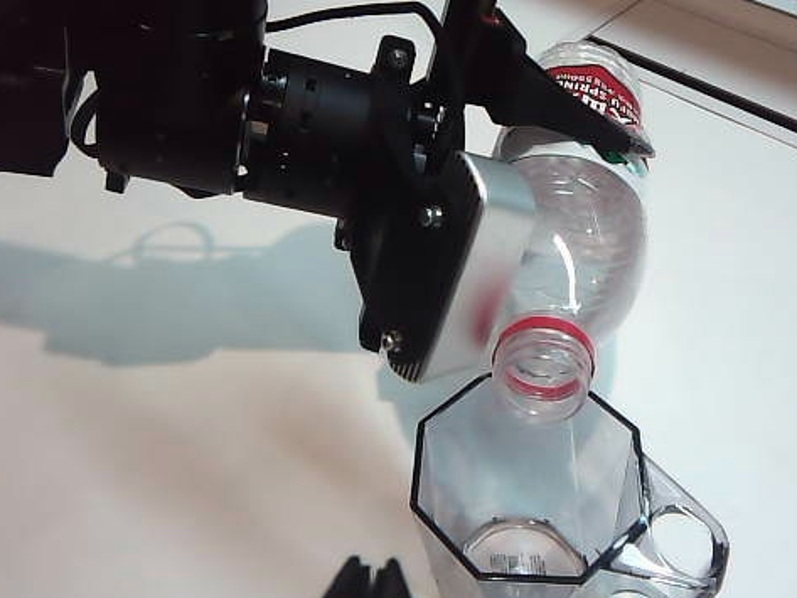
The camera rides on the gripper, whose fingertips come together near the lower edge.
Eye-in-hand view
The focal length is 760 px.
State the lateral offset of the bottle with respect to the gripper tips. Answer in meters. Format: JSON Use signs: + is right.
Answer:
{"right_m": 0.050}
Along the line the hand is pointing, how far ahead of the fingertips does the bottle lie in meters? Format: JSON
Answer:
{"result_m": 0.160}
